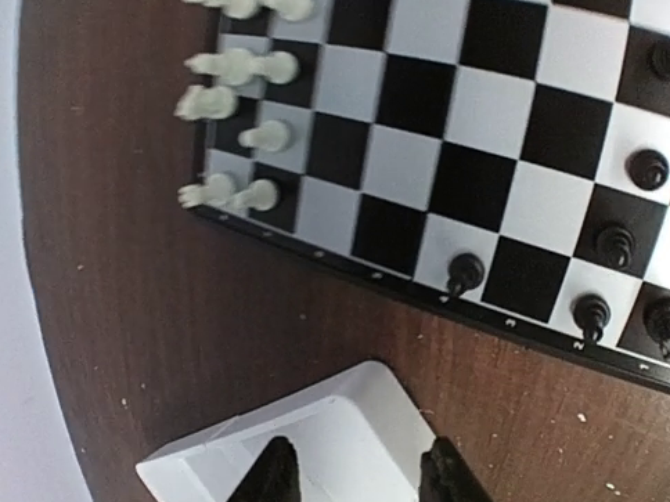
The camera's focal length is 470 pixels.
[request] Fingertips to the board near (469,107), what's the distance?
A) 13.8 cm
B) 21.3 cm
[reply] A
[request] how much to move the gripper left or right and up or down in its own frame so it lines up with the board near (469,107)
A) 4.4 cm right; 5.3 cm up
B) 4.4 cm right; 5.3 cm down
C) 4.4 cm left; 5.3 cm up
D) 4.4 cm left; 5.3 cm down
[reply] A
